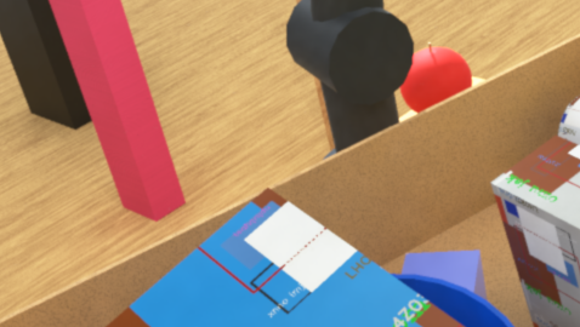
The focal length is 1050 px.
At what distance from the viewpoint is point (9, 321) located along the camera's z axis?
720 mm

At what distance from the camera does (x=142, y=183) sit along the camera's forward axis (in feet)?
9.334

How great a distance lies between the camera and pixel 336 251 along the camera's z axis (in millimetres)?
626

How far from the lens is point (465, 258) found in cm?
76.6

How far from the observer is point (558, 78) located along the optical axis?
91.3 centimetres
